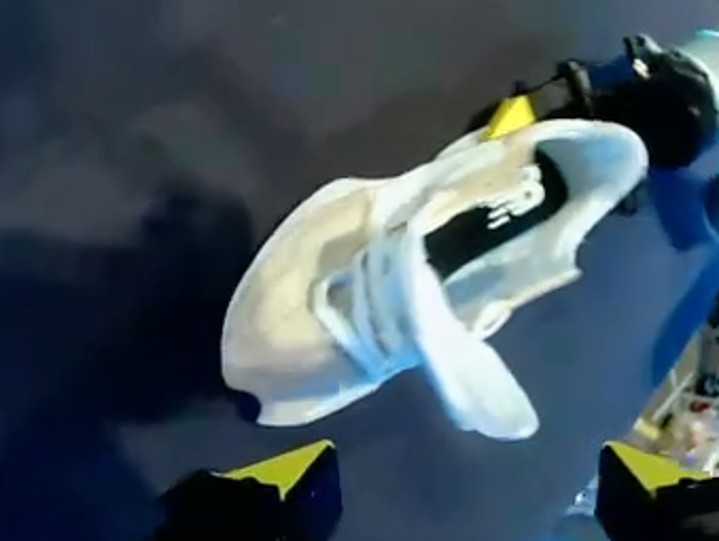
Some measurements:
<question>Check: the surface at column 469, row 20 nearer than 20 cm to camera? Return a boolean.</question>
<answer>false</answer>
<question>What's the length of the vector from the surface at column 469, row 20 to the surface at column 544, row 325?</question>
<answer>Best guess: 272 mm.</answer>
